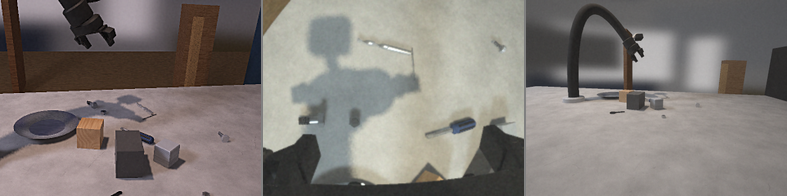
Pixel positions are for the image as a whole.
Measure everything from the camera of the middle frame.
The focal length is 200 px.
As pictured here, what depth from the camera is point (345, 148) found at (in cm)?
29.1

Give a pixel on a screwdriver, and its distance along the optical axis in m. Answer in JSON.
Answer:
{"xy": [455, 128], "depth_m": 0.321}

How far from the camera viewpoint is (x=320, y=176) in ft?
0.899

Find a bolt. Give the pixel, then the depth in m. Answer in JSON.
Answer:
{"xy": [313, 119], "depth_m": 0.272}

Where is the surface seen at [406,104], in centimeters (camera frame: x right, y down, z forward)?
(2.1, 1.1, 32.6)

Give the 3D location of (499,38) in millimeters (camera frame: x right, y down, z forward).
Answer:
(239, -134, 407)

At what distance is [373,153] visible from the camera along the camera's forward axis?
30.0 cm

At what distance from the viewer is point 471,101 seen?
1.176 feet

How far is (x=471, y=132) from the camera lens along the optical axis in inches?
13.71

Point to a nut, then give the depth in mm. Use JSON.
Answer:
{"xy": [358, 119], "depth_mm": 295}

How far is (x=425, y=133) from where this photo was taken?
1.068 feet

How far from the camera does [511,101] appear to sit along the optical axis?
0.386 metres

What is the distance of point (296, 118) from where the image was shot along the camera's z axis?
0.918 feet
